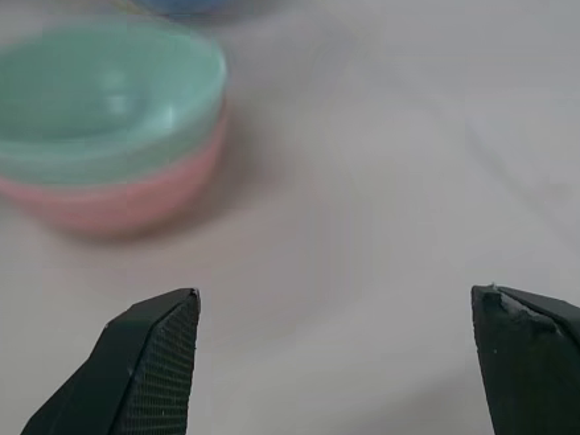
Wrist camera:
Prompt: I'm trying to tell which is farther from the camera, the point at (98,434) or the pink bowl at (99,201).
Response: pink bowl at (99,201)

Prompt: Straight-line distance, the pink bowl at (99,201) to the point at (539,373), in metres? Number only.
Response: 0.209

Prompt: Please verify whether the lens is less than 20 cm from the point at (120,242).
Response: no

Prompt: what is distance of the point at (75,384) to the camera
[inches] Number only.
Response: 2.5

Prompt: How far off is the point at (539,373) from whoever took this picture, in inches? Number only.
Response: 2.8

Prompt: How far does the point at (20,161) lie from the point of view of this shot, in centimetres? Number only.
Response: 22.2

